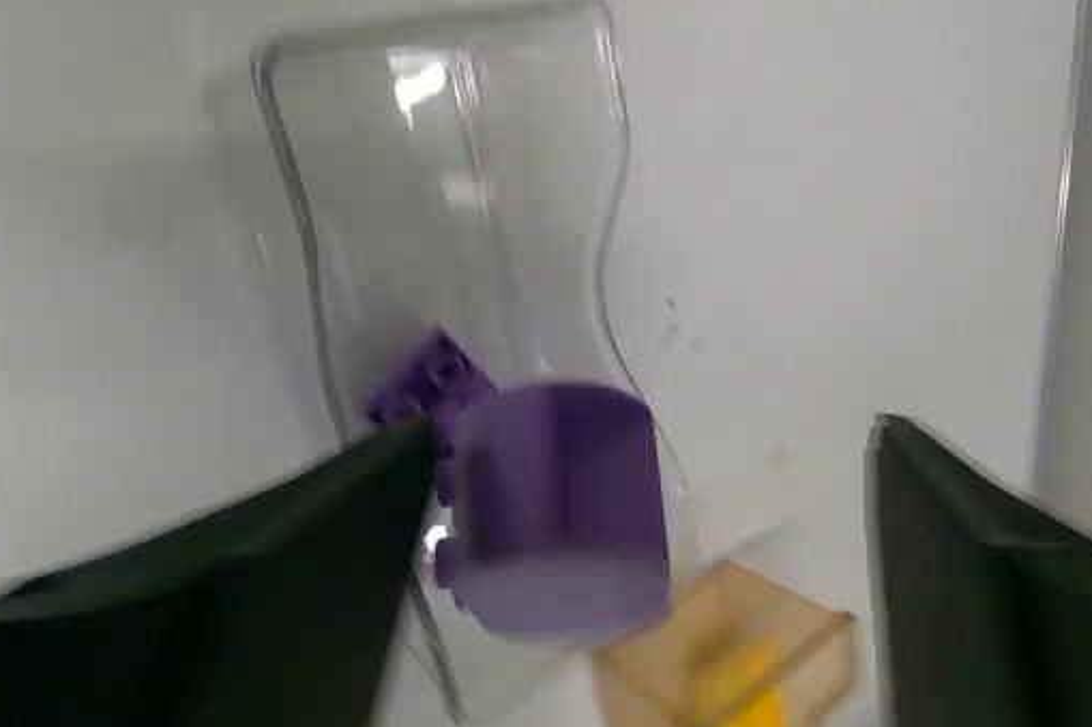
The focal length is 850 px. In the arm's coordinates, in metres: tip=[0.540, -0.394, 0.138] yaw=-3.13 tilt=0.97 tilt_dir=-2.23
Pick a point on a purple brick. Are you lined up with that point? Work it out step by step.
Purple brick: pixel (425, 384)
Where the gripper would land if it went straight down: (585, 424)
Gap right in the picture ~ 0.009 m, ignoring height (the point only appears left of the landing spot because of the viewpoint)
Gap up in the picture ~ -0.009 m, ignoring height (the point only appears above the landing spot because of the viewpoint)
Picture right, in the arm's axes = (cos(yaw), sin(yaw)) = (cos(-3.13), sin(-3.13)) = (-1.000, -0.012)
Picture up, in the arm's axes = (-sin(yaw), cos(yaw)) = (0.012, -1.000)
Move = gap right * picture right + gap up * picture up = 0.009 * (-1.000, -0.012) + (-0.009) * (0.012, -1.000) = (-0.009, 0.009) m
Goal = tip + move = (0.540, -0.394) + (-0.009, 0.009) = (0.531, -0.385) m
Length of the move = sqrt((-0.009)**2 + 0.009**2) = 0.013 m
Lined up (within 0.02 m)? 0.013 < 0.02, so yes
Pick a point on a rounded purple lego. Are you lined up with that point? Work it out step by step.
Rounded purple lego: pixel (554, 509)
Where the gripper would land if it went straight down: (585, 424)
Gap right in the picture ~ -0.010 m
Gap up in the picture ~ -0.013 m
Picture right, in the arm's axes = (cos(yaw), sin(yaw)) = (cos(-3.13), sin(-3.13)) = (-1.000, -0.012)
Picture up, in the arm's axes = (-sin(yaw), cos(yaw)) = (0.012, -1.000)
Move = gap right * picture right + gap up * picture up = -0.010 * (-1.000, -0.012) + (-0.013) * (0.012, -1.000) = (0.010, 0.013) m
Goal = tip + move = (0.540, -0.394) + (0.010, 0.013) = (0.550, -0.381) m
Length of the move = sqrt(0.010**2 + 0.013**2) = 0.016 m
Lined up (within 0.02 m)? 0.016 < 0.02, so yes
